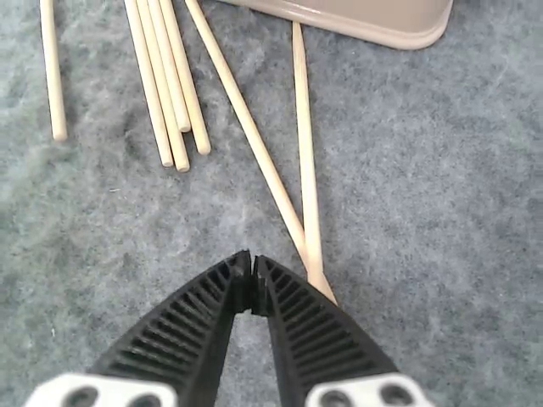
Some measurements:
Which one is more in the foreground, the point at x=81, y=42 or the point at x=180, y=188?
It looks like the point at x=180, y=188 is nearer.
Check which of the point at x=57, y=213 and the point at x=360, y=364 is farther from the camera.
The farther one is the point at x=57, y=213.
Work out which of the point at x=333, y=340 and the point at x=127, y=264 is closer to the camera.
The point at x=333, y=340 is the nearer one.
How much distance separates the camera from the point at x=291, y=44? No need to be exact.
Roughly 0.18 meters.
